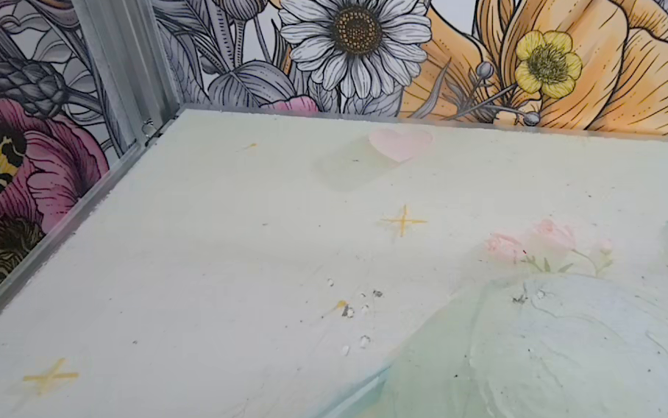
Q1. Depth order question: does the spot at column 283, row 55 come after the spot at column 501, row 205 going away from the camera? Yes or no?
A1. Yes

Q2. Please report the distance between the lens and the spot at column 152, row 327.
A2. 11.6 in

Q3. Find the depth of the spot at column 217, row 241.
A3. 13.6 in

